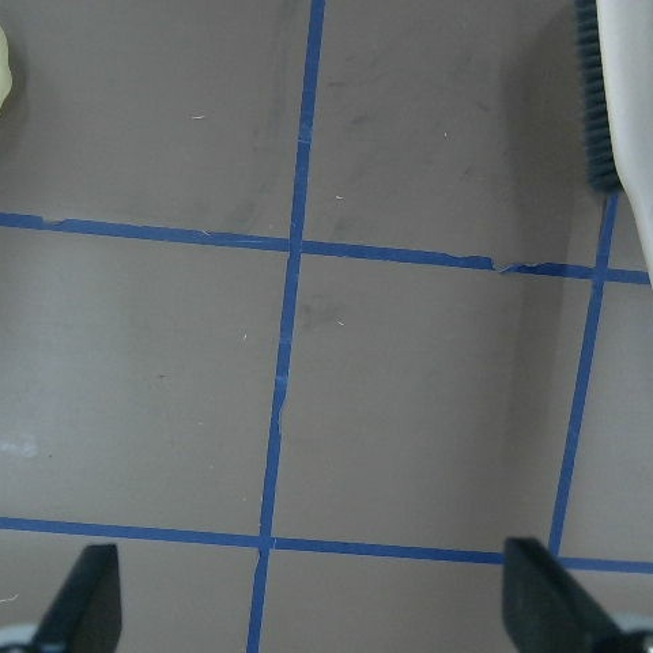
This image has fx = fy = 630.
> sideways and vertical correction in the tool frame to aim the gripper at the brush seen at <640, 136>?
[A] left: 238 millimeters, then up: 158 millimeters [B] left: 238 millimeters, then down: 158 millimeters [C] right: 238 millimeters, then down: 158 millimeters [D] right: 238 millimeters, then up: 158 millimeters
D
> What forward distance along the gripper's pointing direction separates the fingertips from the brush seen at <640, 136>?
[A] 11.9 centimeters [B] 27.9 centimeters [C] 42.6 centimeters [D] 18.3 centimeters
B
